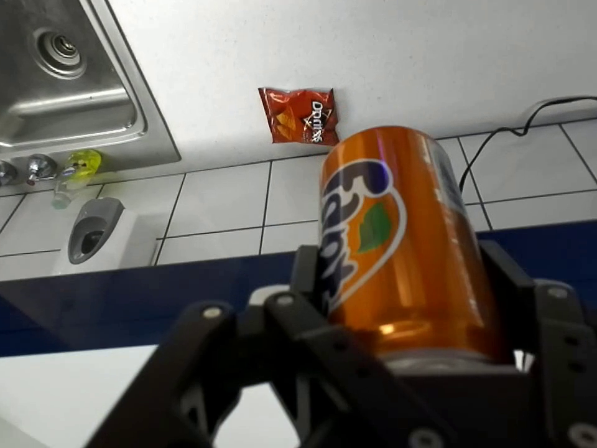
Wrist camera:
- proximity winner the point at <416, 242> vs the point at <199, 387>: point at <199, 387>
- the orange Fanta can at <402, 249> compared to the point at <278, 183>, nearer: orange Fanta can at <402, 249>
- direct distance the orange Fanta can at <402, 249>–the point at <555, 317> (millimetres): 43
- deeper object, the point at <66, 168> vs the point at <95, 366>: point at <66, 168>
- the point at <555, 317> depth (millimetres): 113
